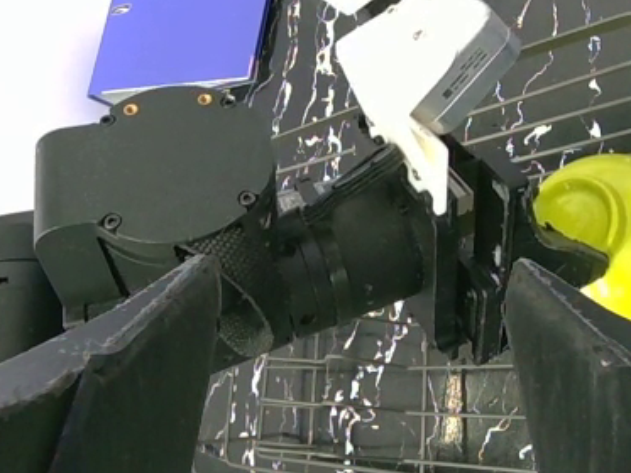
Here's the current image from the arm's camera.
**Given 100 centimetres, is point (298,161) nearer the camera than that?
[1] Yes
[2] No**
1

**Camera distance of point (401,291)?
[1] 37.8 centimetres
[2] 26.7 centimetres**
2

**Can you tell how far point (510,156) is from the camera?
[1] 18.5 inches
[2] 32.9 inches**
1

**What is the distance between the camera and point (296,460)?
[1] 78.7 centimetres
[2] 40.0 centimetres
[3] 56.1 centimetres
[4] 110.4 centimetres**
3

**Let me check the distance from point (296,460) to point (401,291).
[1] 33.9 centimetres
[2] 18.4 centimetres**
1

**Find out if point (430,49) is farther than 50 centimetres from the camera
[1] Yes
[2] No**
2

